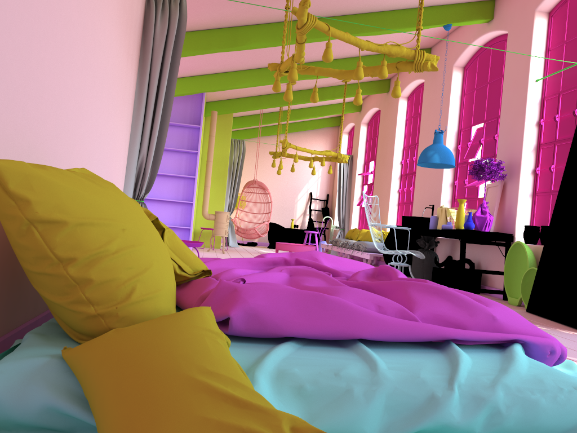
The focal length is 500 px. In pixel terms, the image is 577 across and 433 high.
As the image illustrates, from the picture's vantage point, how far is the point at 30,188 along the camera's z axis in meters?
1.44

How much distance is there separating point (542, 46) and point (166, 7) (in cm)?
454

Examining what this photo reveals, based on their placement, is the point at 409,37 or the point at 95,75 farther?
the point at 409,37

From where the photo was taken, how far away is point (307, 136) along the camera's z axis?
49.5ft

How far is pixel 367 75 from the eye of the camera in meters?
5.35

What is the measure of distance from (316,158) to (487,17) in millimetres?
4673

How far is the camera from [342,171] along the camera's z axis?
43.6ft

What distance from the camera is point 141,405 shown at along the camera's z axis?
1.12 metres

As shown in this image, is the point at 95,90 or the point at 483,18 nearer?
the point at 95,90

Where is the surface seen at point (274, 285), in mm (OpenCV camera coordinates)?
(-53, 243, 1919)

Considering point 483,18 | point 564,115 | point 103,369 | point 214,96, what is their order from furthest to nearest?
1. point 214,96
2. point 483,18
3. point 564,115
4. point 103,369

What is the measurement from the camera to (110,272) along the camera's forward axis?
1.54 metres

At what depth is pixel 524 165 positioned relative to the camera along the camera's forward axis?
6146 millimetres

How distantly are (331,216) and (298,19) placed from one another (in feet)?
36.2

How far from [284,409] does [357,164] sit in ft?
39.1

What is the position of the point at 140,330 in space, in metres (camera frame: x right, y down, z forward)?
(-0.41, 0.30, 1.37)

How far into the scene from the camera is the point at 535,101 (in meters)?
6.17

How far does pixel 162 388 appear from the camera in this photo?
1.15m

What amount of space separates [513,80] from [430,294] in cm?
537

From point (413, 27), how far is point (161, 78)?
12.8ft

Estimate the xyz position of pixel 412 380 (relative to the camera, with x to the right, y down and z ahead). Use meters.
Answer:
(0.40, 0.51, 1.60)

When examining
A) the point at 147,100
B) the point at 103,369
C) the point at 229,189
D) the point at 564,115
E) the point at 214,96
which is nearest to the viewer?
the point at 103,369

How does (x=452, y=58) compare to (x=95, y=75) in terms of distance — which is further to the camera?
(x=452, y=58)
